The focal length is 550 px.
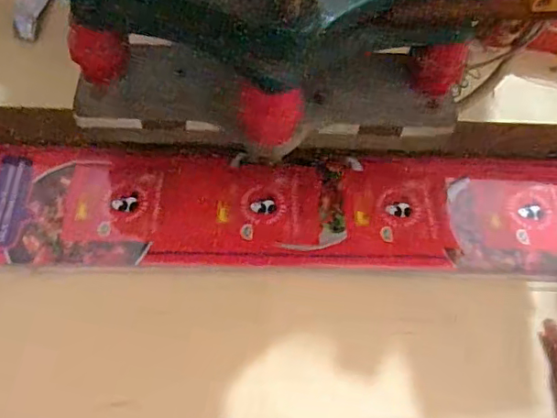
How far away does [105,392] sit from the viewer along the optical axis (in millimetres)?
352

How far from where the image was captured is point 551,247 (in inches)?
16.84

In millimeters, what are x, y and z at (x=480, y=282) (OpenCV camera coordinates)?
(149, 54, 410)

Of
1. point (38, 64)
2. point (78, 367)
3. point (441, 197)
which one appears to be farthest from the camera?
point (38, 64)

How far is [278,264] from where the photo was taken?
0.41 m

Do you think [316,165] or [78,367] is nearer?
[78,367]

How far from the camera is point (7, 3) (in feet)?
1.65

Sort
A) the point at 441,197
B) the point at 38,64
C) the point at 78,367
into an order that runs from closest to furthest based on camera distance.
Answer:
the point at 78,367
the point at 441,197
the point at 38,64

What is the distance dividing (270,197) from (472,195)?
0.16 meters

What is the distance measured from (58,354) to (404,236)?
26.1 cm

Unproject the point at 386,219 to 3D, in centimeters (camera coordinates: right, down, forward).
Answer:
(8.4, 0.8, 43.2)

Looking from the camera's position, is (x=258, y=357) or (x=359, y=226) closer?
(x=258, y=357)

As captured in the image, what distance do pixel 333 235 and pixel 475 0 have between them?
0.610ft

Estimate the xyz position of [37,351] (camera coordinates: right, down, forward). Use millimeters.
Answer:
(-158, 93, 355)

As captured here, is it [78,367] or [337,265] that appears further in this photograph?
[337,265]

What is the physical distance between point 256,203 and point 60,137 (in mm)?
166

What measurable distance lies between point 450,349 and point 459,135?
0.18 meters

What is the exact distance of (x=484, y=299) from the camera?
1.330ft

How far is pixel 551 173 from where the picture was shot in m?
0.47

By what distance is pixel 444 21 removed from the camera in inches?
14.10

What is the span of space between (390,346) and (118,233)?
0.21 m

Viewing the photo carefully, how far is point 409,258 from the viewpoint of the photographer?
1.361 feet

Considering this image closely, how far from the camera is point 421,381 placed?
36.7 cm
